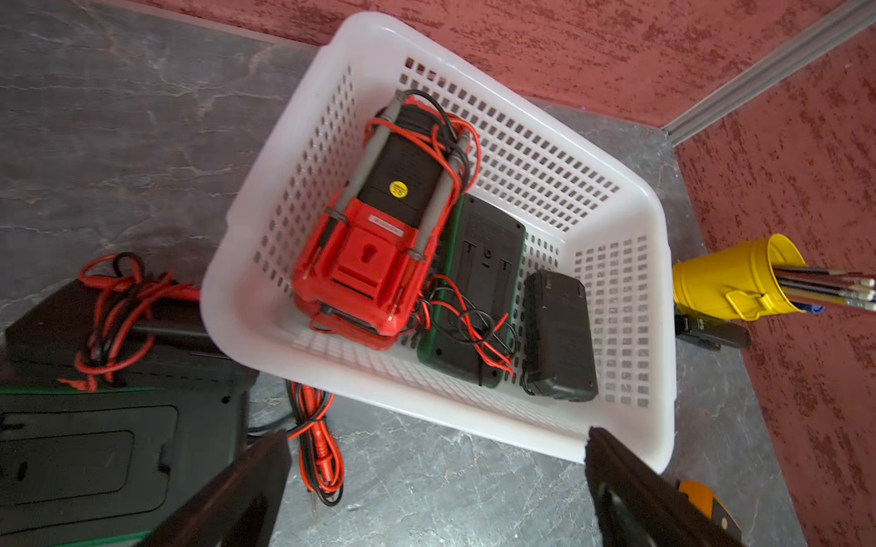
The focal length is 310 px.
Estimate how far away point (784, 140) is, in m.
0.490
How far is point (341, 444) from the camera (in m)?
0.251
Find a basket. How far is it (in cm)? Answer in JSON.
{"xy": [588, 209], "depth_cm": 35.5}
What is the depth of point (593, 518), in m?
0.321
